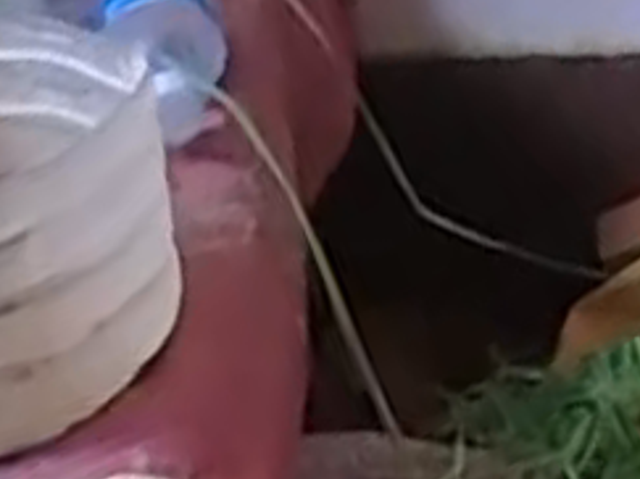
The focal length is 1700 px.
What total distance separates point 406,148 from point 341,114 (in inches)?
2.50

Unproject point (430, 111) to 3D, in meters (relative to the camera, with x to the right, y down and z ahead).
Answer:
(0.084, -0.097, 1.287)

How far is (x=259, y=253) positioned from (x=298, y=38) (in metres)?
0.35

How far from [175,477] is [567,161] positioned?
72.6 cm

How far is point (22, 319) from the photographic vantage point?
619 millimetres

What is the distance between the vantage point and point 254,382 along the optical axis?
0.74 m

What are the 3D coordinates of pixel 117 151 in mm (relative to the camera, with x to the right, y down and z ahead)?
(-76, -33, 638)

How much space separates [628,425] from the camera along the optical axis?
1.14 metres

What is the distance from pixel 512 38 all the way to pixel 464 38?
0.04 metres

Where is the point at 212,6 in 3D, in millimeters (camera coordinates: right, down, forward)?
(-59, -128, 934)

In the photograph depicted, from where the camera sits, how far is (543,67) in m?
1.31

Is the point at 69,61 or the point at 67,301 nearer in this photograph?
the point at 67,301

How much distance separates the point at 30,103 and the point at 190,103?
4.29 inches

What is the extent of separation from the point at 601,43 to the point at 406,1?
0.15 m

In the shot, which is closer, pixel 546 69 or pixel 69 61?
pixel 69 61

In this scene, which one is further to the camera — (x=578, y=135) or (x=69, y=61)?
(x=578, y=135)

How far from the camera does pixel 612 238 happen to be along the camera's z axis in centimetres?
135.9

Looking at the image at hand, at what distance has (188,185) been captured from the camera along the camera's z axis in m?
0.82

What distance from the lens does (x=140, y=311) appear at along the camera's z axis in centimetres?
66.9

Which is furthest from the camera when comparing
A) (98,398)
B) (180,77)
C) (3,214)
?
(180,77)

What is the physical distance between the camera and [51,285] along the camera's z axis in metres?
0.62

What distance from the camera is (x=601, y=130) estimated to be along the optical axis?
4.293 ft

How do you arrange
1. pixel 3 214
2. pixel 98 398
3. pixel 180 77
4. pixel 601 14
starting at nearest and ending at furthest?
pixel 3 214 → pixel 98 398 → pixel 180 77 → pixel 601 14
